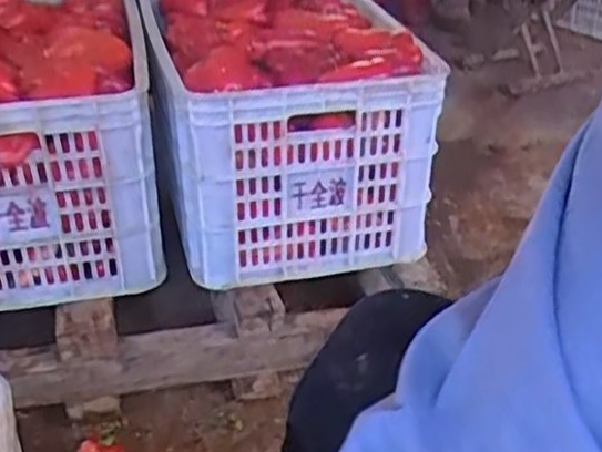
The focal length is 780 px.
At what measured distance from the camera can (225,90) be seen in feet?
3.091

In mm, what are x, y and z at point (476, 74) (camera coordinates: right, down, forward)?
(459, -397, 2059)

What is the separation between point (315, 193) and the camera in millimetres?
1041

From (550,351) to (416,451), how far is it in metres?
0.069

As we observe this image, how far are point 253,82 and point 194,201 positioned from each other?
6.88 inches

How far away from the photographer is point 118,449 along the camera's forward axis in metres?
1.011

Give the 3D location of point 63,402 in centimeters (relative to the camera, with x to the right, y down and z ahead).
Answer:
(-31.7, 23.7, 105.0)

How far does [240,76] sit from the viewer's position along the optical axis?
955 mm

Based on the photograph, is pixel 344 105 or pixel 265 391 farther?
pixel 265 391

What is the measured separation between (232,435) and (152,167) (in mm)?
376

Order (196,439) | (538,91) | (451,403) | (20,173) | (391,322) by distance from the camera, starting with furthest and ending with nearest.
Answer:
(538,91) > (196,439) > (20,173) > (391,322) > (451,403)

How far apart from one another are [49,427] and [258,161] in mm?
459

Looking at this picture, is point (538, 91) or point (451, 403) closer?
point (451, 403)

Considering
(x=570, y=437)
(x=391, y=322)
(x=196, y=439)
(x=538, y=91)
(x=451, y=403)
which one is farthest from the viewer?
(x=538, y=91)

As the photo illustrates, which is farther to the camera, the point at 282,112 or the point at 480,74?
the point at 480,74

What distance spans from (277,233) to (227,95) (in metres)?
0.213

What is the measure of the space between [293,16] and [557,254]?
0.940 metres

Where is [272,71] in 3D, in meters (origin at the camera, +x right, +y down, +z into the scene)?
(-0.037, -0.197, 1.005)

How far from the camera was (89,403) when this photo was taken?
1.055m

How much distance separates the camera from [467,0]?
8.020 feet

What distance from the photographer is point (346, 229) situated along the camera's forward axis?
107.8 centimetres

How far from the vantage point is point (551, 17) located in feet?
6.985

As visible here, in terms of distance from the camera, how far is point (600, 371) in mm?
279
